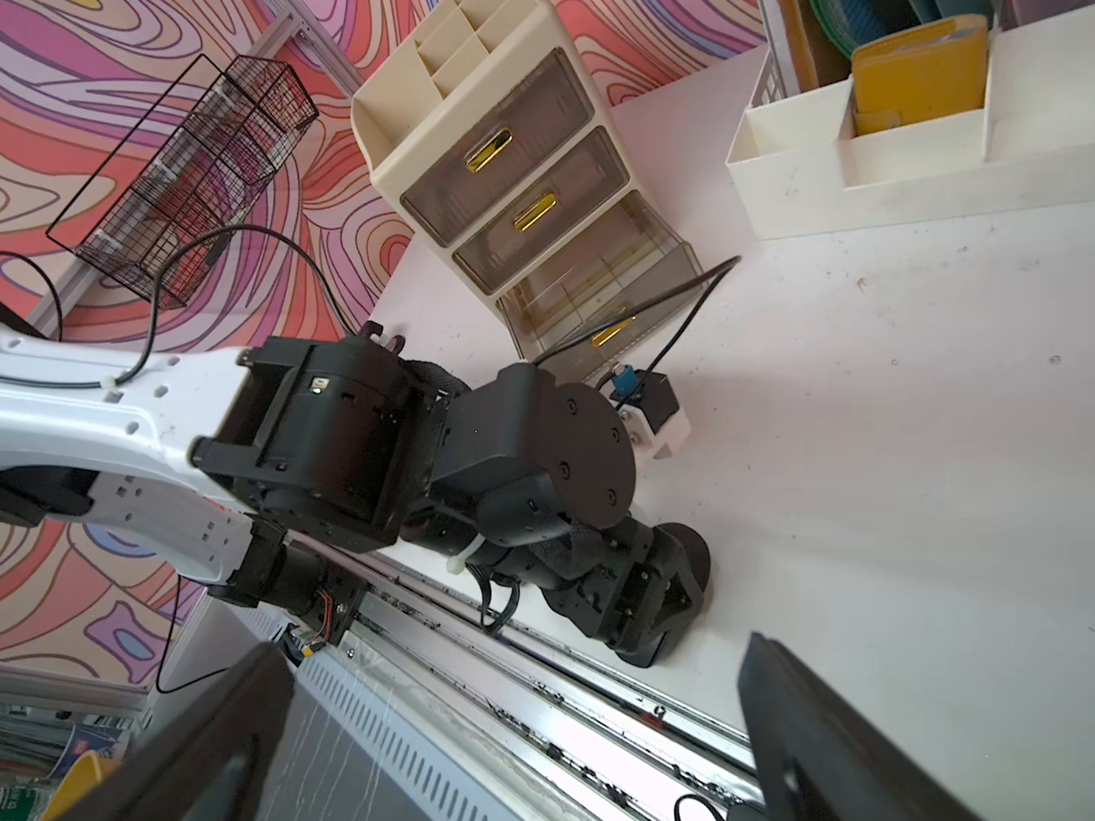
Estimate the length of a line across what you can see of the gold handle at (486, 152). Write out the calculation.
Real span ≈ 5.0 cm
Edges: (467, 168), (511, 133)
Apparent span = √((511 - 467)² + (168 - 133)²) = 56 px
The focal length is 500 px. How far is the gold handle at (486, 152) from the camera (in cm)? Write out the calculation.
Distance = focal length × real span / apparent span = 500 × 5.0 / 56 = 44.6 cm
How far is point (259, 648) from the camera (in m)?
0.091
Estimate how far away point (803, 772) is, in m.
0.076
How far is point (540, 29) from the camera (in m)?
0.414
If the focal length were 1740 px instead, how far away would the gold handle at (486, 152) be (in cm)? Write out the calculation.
Distance = focal length × real span / apparent span = 1740 × 5.0 / 56 = 155.4 cm
